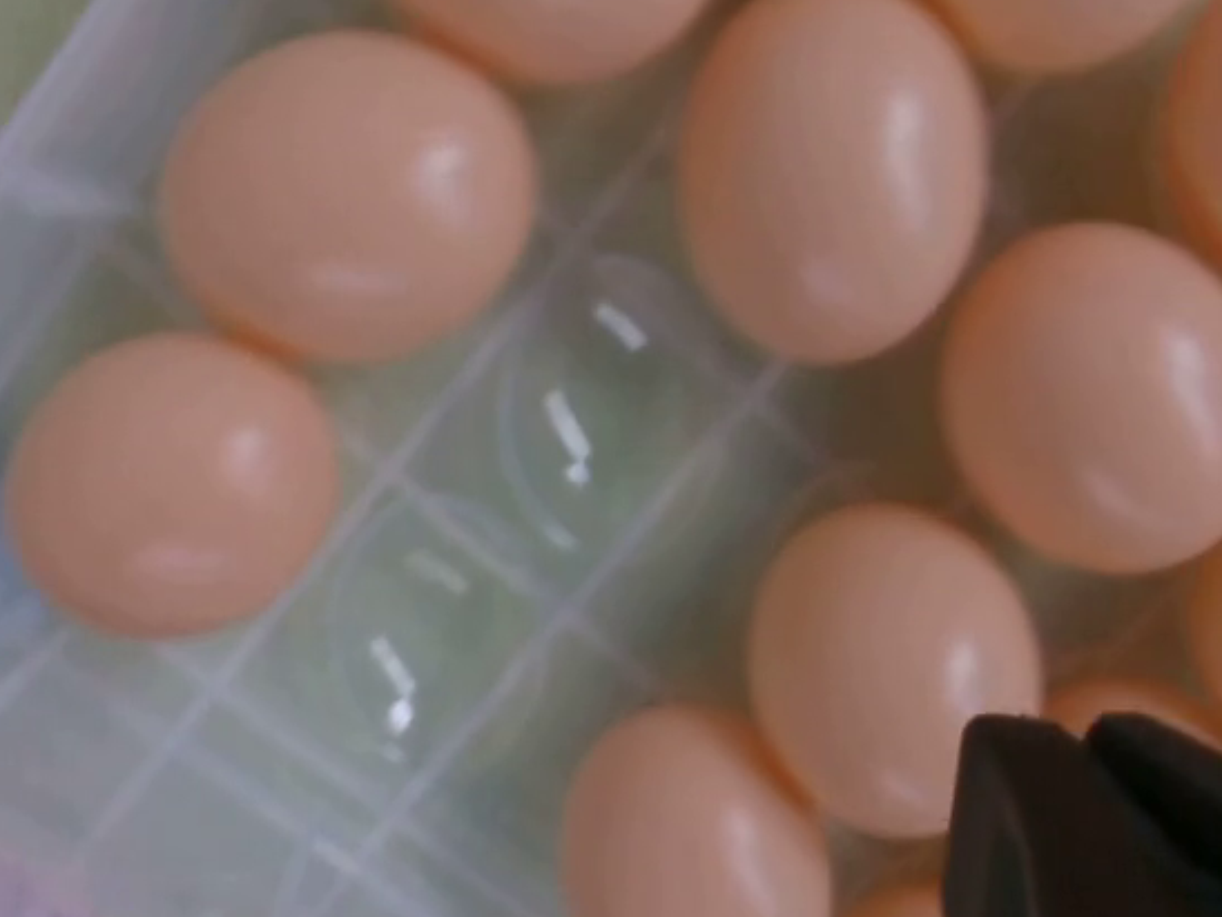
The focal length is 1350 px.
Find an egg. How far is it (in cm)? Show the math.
Position in the image: (890, 663)
Endpoints: (794, 778), (978, 545)
Apparent size = √((978 - 794)² + (778 - 545)²) = 297 px
Real size ≈ 4.6 cm
Distance = focal length · real size / apparent size = 1350 · 4.6 / 297 = 20.9 cm
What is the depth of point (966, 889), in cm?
10.8
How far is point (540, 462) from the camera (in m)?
0.232
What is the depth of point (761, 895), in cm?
20.9
